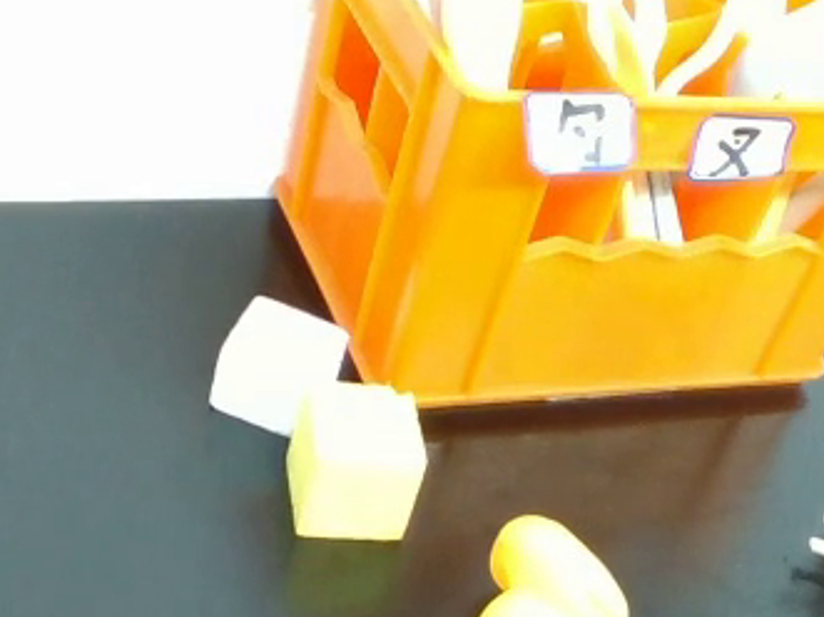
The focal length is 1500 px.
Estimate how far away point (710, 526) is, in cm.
56.0
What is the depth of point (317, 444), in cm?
48.5
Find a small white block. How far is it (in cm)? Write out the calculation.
Position in the image: (280, 357)
Edge pixels: (254, 425), (300, 312)
Size in pixels = √((300 - 254)² + (425 - 312)²) = 122 px
Physical size ≈ 4.5 cm
Distance = focal length × physical size / size in pixels = 1500 × 4.5 / 122 = 55.3 cm
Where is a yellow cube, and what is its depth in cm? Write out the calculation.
Position in the image: (357, 451)
Edge pixels: (358, 386), (358, 538)
Size in pixels = 538 - 386 = 152 px
Physical size ≈ 5.1 cm
Distance = focal length × physical size / size in pixels = 1500 × 5.1 / 152 = 50.3 cm
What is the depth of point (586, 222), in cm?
53.6
